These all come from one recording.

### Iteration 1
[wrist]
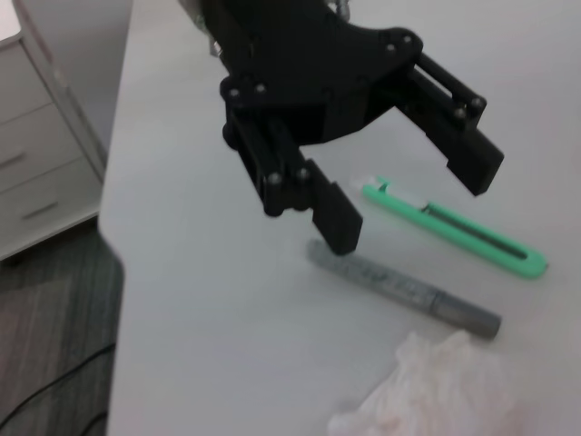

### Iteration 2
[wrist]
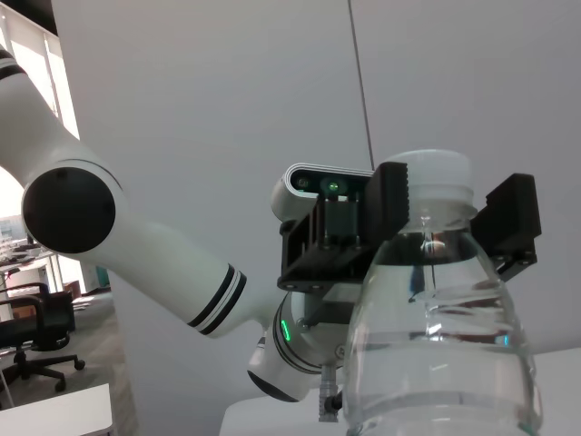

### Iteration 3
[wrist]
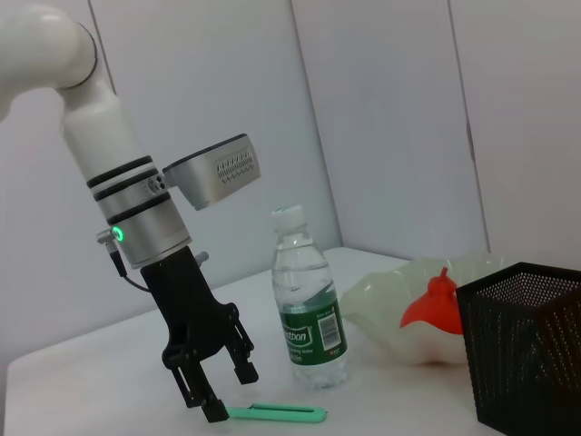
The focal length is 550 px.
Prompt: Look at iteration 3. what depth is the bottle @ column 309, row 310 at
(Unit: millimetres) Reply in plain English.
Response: 515 millimeters from the camera.

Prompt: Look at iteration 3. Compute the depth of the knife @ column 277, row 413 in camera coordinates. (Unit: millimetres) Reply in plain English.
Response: It's 498 millimeters away.

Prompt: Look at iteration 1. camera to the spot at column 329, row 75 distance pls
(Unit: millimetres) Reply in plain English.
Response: Depth: 193 millimeters.

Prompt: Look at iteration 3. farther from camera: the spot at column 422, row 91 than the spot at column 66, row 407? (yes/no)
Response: yes

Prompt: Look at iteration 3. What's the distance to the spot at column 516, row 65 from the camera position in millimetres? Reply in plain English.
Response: Around 606 millimeters.

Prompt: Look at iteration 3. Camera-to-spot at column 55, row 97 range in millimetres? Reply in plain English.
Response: It's 850 millimeters away.

